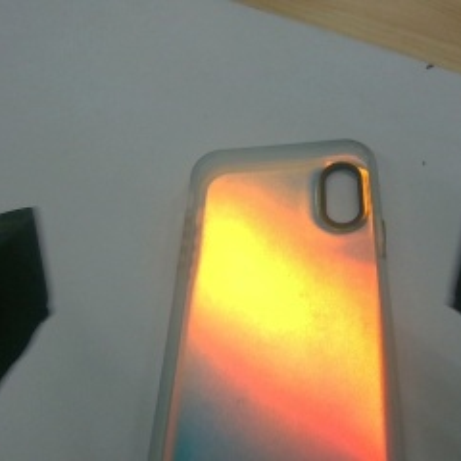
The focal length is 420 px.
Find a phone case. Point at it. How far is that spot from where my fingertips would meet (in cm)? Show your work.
Where the fingertips would meet: pixel (253, 254), depth ≈ 11.2 cm
Phone case: pixel (275, 390), depth ≈ 13.7 cm
Ahead = object depth - fingertip depth = 13.7 - 11.2 = 2.5 cm
Right of the fingertips ≈ 0.9 cm
Down from the fingertips ≈ 4.6 cm
Straight-line distance = √(ahead² + right² + down²) = √(2.5² + 0.9² + 4.6²) = 5.3 cm
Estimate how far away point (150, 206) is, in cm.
18.6
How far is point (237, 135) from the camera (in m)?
0.20
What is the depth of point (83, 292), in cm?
17.1
